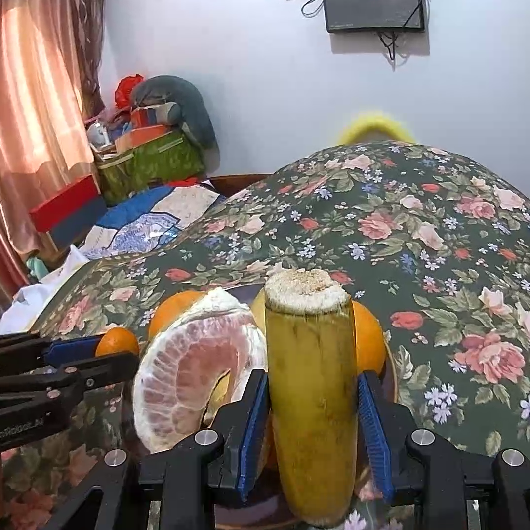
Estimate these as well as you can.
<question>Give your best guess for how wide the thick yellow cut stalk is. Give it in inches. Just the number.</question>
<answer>1.2</answer>
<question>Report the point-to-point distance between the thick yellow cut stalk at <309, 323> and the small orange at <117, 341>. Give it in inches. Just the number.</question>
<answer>5.7</answer>
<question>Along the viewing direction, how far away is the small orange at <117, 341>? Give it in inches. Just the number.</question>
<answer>6.6</answer>
